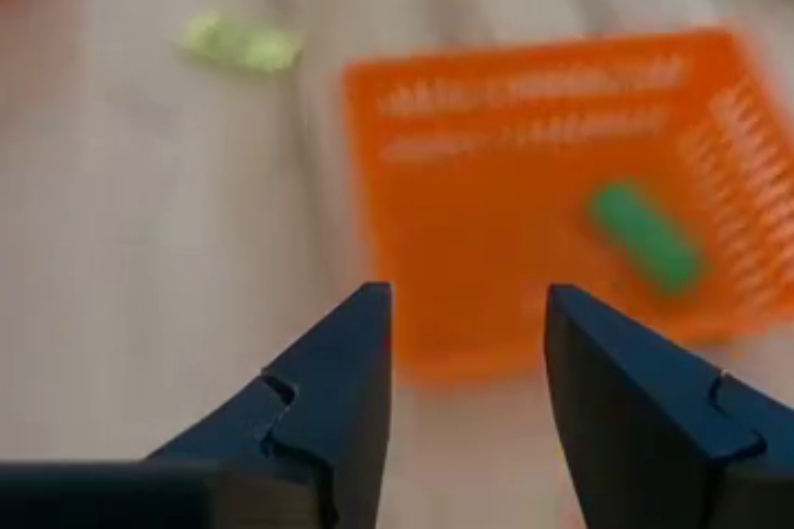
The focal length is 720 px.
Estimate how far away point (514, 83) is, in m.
0.266
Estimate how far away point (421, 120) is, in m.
0.270
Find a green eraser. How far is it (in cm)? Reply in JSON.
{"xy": [642, 235], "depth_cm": 27.3}
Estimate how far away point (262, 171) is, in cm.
29.1
